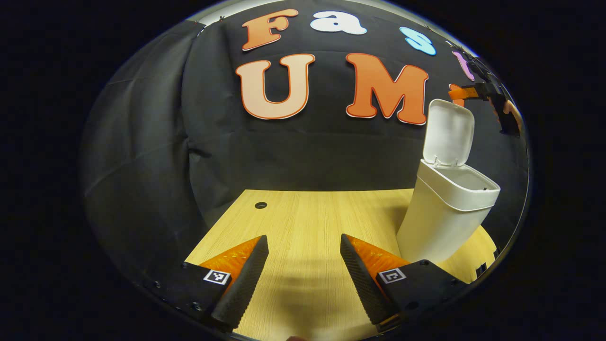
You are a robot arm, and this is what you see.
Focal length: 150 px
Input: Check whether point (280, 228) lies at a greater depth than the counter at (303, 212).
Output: No
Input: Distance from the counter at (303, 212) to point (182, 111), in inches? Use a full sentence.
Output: The 3D distance between point (182, 111) and the counter at (303, 212) comes to 26 inches.
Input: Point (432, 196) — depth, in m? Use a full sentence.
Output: Measured from the camera, point (432, 196) is 0.24 meters away.
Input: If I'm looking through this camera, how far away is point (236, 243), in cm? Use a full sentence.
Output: The estimated depth of point (236, 243) from the camera is 41 centimeters.
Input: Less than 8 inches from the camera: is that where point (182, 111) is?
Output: No
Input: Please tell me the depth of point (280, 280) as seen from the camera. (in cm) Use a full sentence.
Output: Point (280, 280) has a depth from the camera of 30 centimeters.
